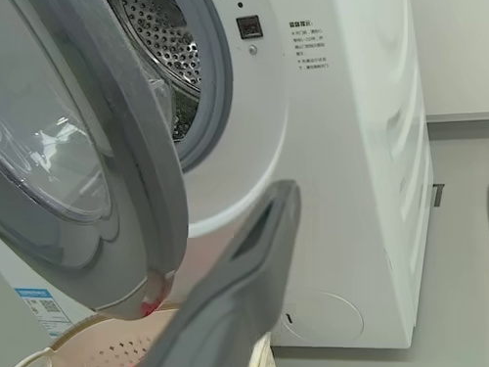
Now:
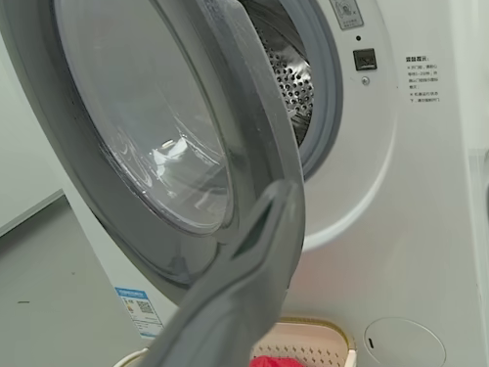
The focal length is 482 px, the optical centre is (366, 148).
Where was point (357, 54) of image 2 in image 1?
[241, 21]
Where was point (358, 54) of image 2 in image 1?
[242, 21]
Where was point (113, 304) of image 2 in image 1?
[17, 307]
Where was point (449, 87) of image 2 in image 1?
[337, 52]
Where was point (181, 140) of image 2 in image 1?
[66, 121]
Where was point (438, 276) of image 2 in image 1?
[347, 245]
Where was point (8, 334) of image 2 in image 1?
out of view
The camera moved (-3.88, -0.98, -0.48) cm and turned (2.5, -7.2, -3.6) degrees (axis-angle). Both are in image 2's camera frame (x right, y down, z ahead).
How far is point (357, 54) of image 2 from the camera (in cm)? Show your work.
Same point in image 1: (241, 21)
Lens distortion: small
With the camera's turn undone = (241, 21) rotated by (-2.5, 7.2, 3.6) degrees = (312, 40)
Shift in x = 312 - 357 = -45 px
Pixels from centre = 312 - 366 = -54 px
Depth = (focal length * move right - pixels from centre * move ahead) / shift = (482 * (-3.88) - (-54) * (-0.48)) / (-45) = (-1870.16 - 25.92) / (-45) = -1896.08 / (-45) = 42.1 cm
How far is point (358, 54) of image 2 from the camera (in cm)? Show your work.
Same point in image 1: (242, 21)
Lens distortion: small
With the camera's turn undone = (242, 21) rotated by (-2.5, 7.2, 3.6) degrees = (313, 40)
Shift in x = 313 - 358 = -45 px
Pixels from centre = 313 - 366 = -53 px
Depth = (focal length * move right - pixels from centre * move ahead) / shift = (482 * (-3.88) - (-53) * (-0.48)) / (-45) = (-1870.16 - 25.44) / (-45) = -1895.6 / (-45) = 42.1 cm
